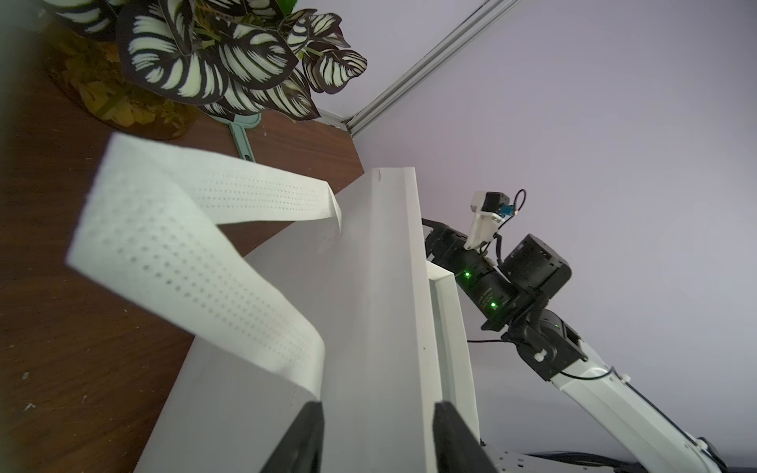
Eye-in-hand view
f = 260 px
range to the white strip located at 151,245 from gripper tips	82 mm
